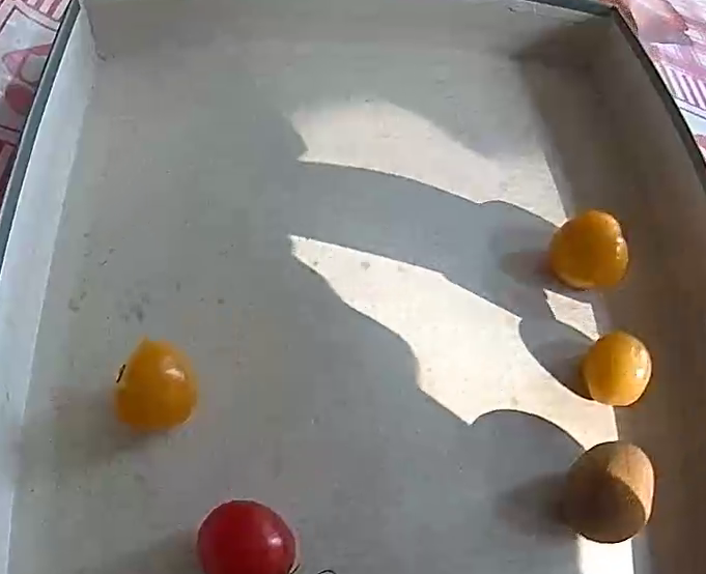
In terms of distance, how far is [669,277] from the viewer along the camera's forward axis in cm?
19.6

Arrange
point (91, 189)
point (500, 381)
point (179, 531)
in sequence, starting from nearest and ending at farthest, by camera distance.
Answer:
1. point (179, 531)
2. point (500, 381)
3. point (91, 189)

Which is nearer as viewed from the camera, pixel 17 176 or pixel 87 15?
pixel 17 176

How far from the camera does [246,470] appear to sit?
5.98 inches

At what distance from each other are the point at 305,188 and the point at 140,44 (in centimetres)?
9.8

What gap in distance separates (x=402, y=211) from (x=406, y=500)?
3.53 inches

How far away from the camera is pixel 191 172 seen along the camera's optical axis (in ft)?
0.667

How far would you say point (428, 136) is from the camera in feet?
0.719

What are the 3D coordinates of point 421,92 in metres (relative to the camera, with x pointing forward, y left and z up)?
(0.232, -0.027, 0.073)

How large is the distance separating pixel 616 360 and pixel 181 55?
188 mm

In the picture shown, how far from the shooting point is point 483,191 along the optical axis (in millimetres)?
208

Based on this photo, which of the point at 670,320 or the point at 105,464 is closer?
the point at 105,464

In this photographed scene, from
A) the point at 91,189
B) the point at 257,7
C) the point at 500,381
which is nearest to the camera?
the point at 500,381

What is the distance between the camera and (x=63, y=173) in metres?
0.197

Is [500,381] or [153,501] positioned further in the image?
[500,381]

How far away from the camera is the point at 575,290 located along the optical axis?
0.624ft

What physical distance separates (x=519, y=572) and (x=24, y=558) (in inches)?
4.97

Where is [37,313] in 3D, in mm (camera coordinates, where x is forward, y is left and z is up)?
(171, 91, -5)

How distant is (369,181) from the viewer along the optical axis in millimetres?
205

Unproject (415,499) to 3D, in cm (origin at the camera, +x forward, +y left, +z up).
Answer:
(15.1, -1.6, -5.2)

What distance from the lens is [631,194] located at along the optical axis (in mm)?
216

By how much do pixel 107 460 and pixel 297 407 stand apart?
0.168 ft

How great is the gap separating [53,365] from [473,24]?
199mm
